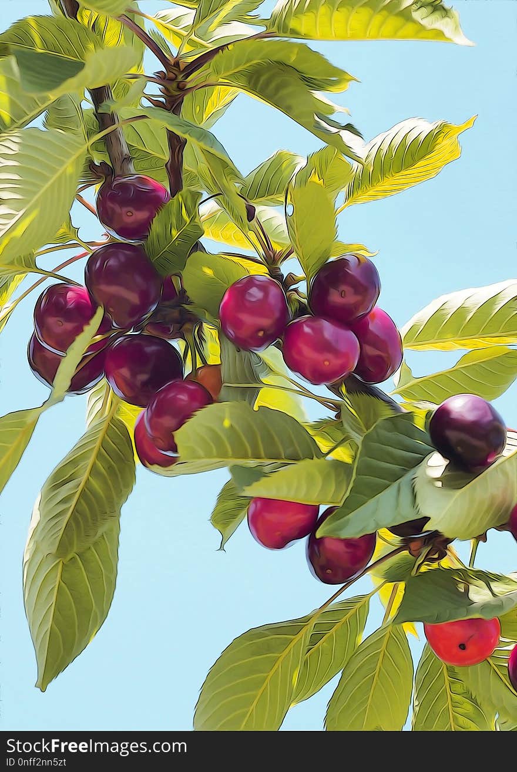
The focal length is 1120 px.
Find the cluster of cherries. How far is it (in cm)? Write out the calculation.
Position in the image: (323, 328)
Edge pixels: (221, 306), (400, 339)
Apparent span = √((400 − 221)² + (339 − 306)²) = 182 px
True span ≈ 5.2 cm
Distance from the camera = focal length × true span / apparent span = 1120 × 5.2 / 182 = 32.0 cm
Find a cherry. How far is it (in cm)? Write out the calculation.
Position in the image: (123, 282)
Edge pixels: (103, 246), (143, 320)
Apparent span = √((143 − 103)² + (320 − 246)²) = 84 px
True span ≈ 2.4 cm
Distance from the camera = focal length × true span / apparent span = 1120 × 2.4 / 84 = 32.0 cm
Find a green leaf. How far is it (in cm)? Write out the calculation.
Position in the image: (66, 597)
Edge pixels: (42, 690), (110, 522)
Apparent span = √((110 − 42)² + (690 − 522)²) = 181 px
True span ≈ 5.6 cm
Distance from the camera = focal length × true span / apparent span = 1120 × 5.6 / 181 = 34.7 cm
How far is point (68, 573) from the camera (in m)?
0.345
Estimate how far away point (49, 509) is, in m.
0.346
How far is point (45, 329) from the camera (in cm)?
33.7
